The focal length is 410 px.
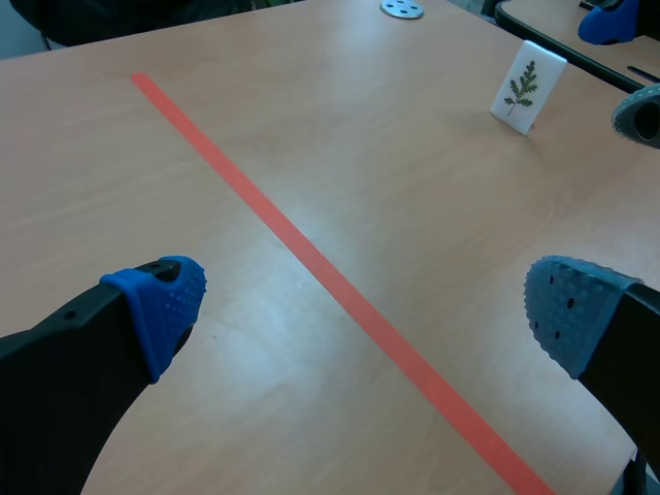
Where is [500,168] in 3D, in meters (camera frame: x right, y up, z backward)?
(0.177, 0.092, -0.427)

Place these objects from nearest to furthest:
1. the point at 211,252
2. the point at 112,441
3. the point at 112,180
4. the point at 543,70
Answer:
the point at 112,441 < the point at 211,252 < the point at 112,180 < the point at 543,70

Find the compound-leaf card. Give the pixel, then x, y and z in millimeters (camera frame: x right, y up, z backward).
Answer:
(529, 87), at (227, 195, -465)

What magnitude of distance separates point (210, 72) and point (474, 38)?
1.297ft

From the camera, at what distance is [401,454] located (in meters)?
0.25

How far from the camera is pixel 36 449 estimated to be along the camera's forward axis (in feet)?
0.21

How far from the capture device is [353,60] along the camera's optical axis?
1.695 feet

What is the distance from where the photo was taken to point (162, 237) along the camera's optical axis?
12.82 inches

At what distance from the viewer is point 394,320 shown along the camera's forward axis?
307 mm

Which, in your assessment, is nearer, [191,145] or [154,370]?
[154,370]

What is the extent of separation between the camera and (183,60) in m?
0.47

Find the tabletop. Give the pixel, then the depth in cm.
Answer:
(414, 154), 42.1 cm

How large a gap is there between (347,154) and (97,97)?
0.878 feet

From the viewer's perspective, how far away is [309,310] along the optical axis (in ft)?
1.00

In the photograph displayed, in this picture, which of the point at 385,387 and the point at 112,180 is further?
the point at 112,180

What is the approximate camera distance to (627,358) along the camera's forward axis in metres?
0.08

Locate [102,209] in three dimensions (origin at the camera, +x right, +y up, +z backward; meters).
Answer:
(-0.192, 0.038, -0.335)

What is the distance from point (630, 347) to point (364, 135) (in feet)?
1.25

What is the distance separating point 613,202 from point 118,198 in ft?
1.57
